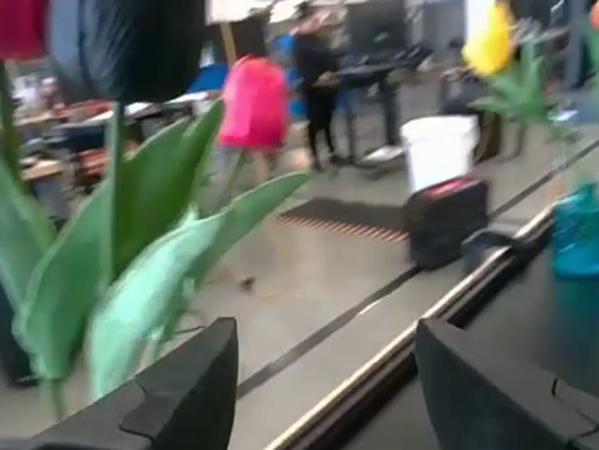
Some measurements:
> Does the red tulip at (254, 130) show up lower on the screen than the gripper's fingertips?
no
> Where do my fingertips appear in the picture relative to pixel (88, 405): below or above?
above
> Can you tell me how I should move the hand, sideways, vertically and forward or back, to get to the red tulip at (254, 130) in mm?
26 left, then 32 up, then 140 forward
